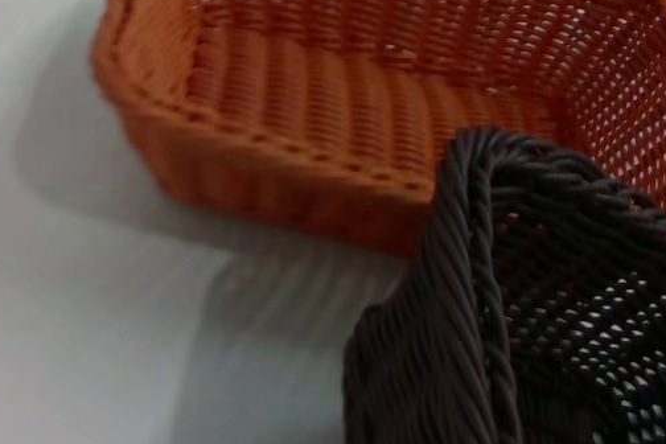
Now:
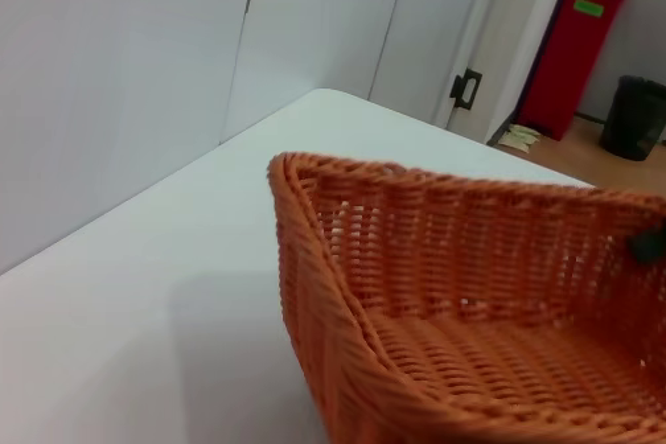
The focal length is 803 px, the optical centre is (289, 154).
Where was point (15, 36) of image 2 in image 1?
out of view
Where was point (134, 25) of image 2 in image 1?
out of view
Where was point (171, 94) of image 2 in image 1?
out of view
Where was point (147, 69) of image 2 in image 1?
out of view
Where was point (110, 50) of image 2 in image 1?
out of view
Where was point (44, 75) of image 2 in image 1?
out of view
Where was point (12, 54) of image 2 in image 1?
out of view
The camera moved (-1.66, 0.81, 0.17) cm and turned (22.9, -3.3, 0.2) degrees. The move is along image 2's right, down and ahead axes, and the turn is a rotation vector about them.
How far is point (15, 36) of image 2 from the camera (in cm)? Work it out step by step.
In image 1: out of view, so can't triangulate
Depth by eye ≈ 42.6 cm
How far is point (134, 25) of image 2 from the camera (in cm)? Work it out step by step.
In image 1: out of view, so can't triangulate
Depth by eye ≈ 51.9 cm
